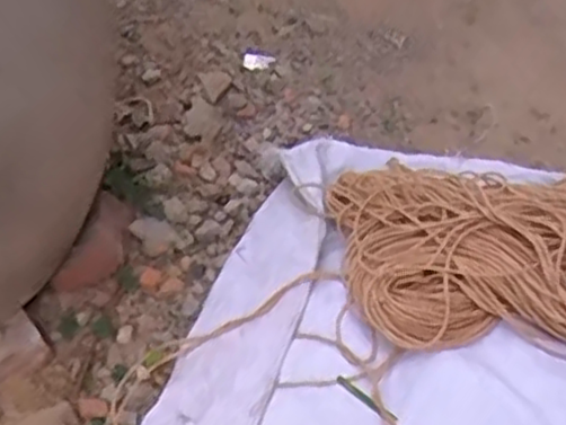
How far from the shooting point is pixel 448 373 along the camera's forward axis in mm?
1076

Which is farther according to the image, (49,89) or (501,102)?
(501,102)

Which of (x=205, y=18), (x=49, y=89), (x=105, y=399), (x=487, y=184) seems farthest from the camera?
(x=205, y=18)

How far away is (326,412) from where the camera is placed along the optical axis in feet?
3.505

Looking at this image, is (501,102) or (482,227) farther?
(501,102)

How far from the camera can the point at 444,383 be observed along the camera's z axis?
3.513 feet

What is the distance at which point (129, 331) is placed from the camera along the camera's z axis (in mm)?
1221

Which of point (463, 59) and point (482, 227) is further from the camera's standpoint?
point (463, 59)

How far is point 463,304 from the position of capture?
1147 millimetres

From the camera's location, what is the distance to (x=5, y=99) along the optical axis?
936 millimetres

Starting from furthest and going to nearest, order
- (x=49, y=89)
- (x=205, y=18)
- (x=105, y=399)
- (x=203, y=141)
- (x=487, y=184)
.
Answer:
1. (x=205, y=18)
2. (x=203, y=141)
3. (x=487, y=184)
4. (x=105, y=399)
5. (x=49, y=89)

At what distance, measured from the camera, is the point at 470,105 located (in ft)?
5.279

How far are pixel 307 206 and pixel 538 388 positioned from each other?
459 mm

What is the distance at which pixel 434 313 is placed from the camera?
3.637 feet

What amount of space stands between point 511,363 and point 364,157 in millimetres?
493

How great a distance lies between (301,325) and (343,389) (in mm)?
124

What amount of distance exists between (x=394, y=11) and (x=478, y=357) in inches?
36.90

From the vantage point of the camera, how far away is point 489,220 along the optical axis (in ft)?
3.906

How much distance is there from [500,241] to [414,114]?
48.8 cm

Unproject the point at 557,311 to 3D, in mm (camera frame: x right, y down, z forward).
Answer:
(381, 137, 1086)

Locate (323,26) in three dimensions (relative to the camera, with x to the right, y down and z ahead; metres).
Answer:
(0.092, -0.412, 1.832)

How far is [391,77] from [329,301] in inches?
25.01

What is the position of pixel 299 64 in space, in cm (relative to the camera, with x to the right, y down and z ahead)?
(3.7, -30.9, 173.3)
